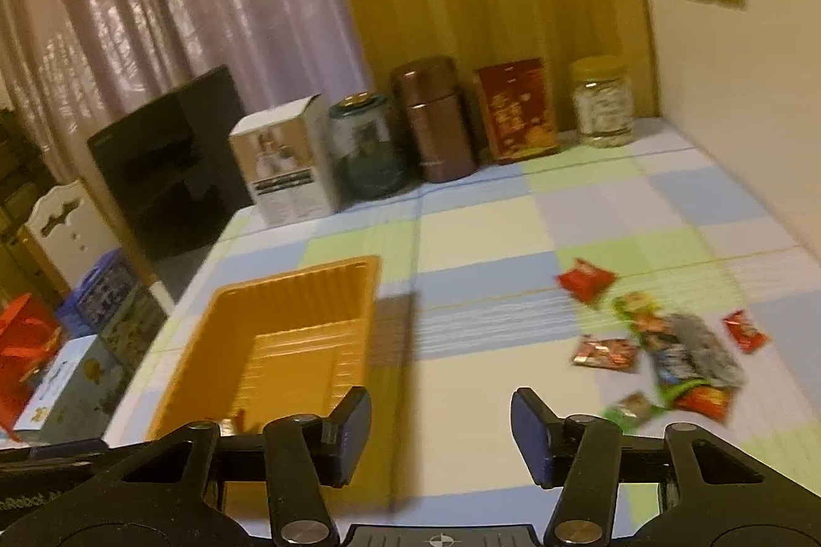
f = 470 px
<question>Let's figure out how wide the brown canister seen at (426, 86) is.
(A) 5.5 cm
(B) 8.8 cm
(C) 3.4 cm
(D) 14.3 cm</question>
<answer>(B)</answer>
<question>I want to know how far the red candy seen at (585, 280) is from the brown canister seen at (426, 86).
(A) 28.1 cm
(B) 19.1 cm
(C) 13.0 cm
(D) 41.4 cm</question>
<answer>(D)</answer>
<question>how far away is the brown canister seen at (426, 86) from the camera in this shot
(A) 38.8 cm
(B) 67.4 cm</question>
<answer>(B)</answer>
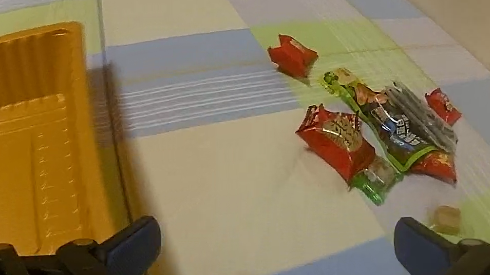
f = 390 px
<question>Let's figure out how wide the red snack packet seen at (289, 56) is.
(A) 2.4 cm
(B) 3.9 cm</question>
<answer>(B)</answer>
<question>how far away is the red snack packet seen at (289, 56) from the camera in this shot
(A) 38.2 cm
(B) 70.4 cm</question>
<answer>(A)</answer>
